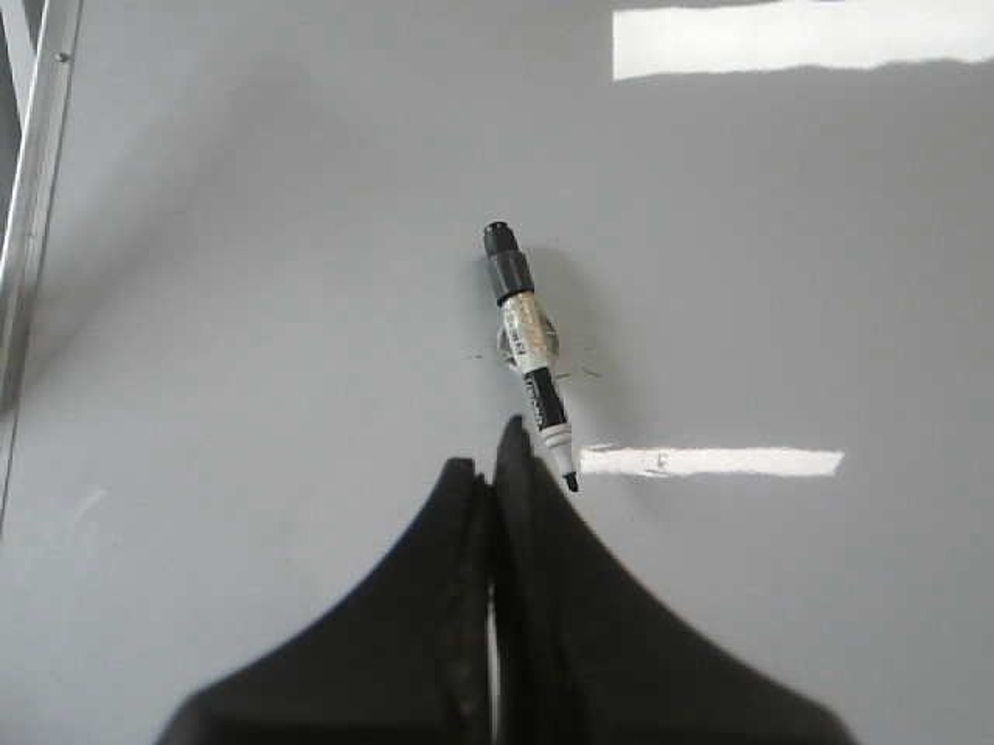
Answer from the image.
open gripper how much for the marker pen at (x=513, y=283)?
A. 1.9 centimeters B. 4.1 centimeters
A. 1.9 centimeters
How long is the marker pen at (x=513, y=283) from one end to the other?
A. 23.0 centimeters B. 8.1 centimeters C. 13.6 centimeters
C. 13.6 centimeters
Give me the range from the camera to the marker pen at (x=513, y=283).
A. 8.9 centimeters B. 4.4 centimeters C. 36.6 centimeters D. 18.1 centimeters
C. 36.6 centimeters
